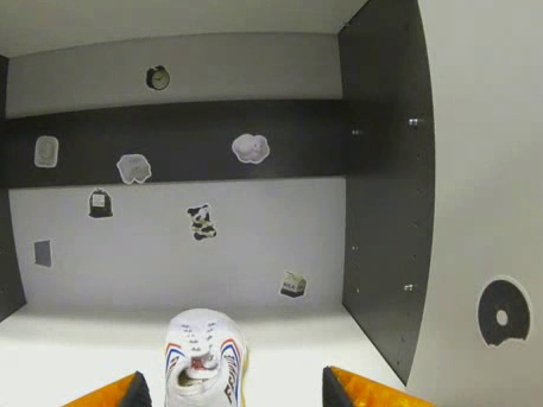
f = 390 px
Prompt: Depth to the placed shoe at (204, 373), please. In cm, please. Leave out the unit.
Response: 28.8

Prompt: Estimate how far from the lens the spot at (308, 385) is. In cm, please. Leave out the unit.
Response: 34.6

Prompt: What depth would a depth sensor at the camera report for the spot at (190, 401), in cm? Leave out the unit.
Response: 24.7

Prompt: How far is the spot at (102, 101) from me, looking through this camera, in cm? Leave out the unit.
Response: 47.9

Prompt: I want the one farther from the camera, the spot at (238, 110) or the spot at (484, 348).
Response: spot at (238, 110)

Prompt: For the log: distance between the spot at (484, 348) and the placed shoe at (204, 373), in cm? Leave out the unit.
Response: 22.1

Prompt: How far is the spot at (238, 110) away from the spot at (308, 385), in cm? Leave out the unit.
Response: 40.0

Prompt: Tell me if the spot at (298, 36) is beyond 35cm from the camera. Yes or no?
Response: yes

